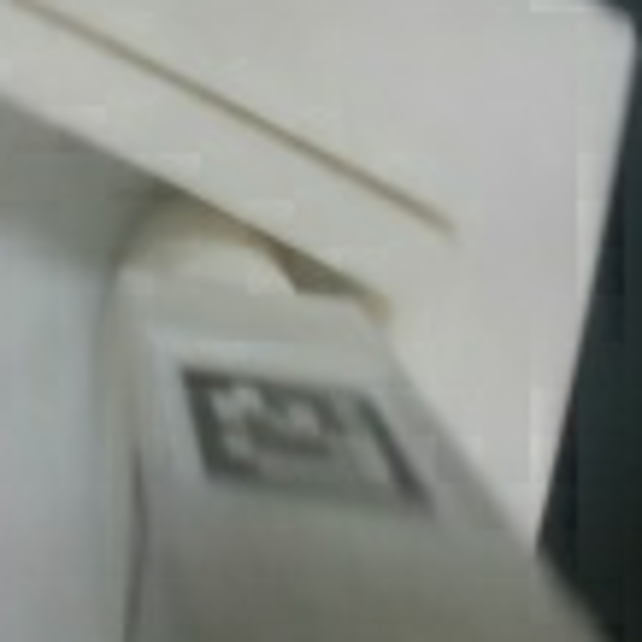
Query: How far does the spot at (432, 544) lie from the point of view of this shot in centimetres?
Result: 7.7 centimeters
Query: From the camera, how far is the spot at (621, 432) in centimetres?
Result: 16.9 centimeters
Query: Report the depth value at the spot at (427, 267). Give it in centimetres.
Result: 12.6 centimeters
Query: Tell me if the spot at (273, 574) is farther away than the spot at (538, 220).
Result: nope
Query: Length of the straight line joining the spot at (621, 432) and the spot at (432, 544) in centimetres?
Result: 10.1 centimeters
